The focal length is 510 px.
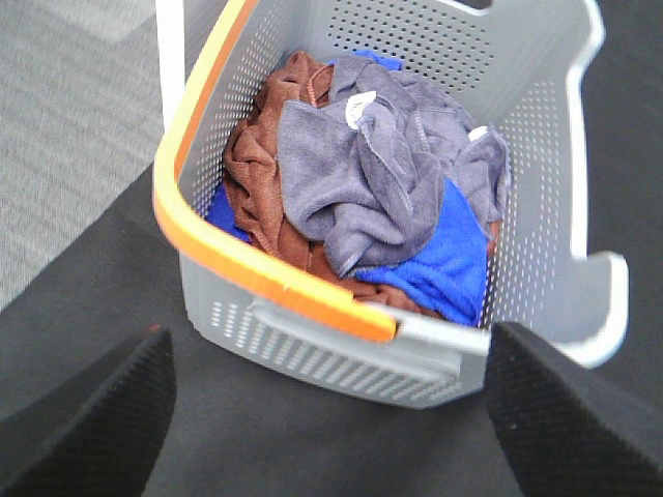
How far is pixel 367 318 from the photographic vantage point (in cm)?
24.1

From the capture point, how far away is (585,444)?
8.1 centimetres

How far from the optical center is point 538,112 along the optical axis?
467mm

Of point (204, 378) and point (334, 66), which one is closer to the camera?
point (204, 378)

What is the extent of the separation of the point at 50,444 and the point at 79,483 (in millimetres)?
11

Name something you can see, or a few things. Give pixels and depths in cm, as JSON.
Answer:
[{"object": "orange rim strip", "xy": [239, 260], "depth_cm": 23.8}, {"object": "blue cloth", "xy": [445, 264], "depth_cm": 40.8}, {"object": "brown cloth", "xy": [254, 176], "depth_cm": 39.9}, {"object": "grey perforated basket", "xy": [312, 343], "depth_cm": 29.5}, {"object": "towel", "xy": [363, 176], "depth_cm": 39.0}]

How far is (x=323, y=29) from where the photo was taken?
0.539 m

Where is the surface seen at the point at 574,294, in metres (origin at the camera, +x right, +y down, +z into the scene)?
(0.148, 0.042, 0.311)

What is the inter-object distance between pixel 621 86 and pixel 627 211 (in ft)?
0.745

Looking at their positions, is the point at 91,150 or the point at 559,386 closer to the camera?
the point at 559,386

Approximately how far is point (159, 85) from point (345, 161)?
1172 millimetres

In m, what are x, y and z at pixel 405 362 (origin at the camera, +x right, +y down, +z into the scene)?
(0.044, 0.079, 0.294)

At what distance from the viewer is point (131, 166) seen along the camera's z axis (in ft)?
4.272

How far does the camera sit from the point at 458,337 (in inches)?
9.63

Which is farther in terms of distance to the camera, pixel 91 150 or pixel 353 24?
pixel 91 150

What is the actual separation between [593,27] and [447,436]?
351 millimetres

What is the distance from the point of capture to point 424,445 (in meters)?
0.405

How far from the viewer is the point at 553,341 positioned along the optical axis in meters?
0.311
